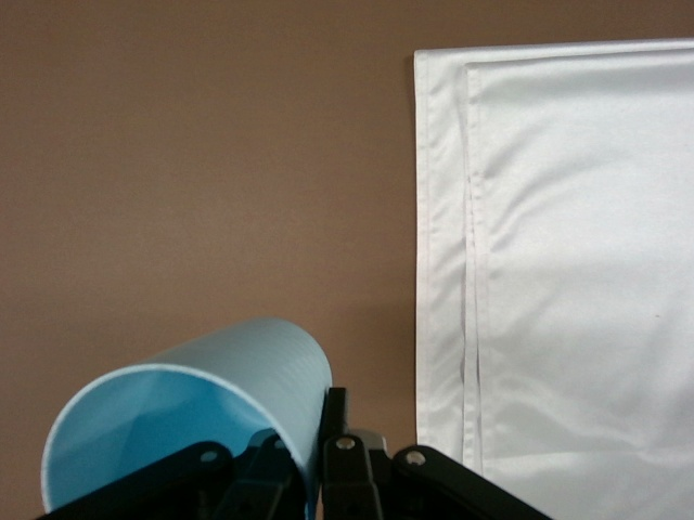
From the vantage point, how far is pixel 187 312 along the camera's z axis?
38.9 centimetres

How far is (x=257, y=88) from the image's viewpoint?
15.05 inches

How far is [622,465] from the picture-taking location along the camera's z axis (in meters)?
0.378

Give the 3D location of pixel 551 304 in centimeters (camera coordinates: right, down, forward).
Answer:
(18.1, 3.6, 37.8)

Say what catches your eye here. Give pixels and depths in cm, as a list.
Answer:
- cup (207,406): 18.3 cm
- cloth (564,272): 37.7 cm

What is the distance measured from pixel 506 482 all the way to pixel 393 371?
0.146 metres

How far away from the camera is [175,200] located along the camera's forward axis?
1.269 feet

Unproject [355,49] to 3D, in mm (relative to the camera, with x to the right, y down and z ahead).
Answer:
(4, -195, 379)

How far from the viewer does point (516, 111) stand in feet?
1.226

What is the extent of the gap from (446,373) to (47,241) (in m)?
0.391

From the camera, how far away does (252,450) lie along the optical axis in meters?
0.122

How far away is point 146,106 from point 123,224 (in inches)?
4.39

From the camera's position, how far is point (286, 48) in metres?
0.381

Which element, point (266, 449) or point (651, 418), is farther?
point (651, 418)

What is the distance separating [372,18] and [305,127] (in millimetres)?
115

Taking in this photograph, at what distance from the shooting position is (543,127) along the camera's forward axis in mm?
373

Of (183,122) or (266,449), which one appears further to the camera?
(183,122)
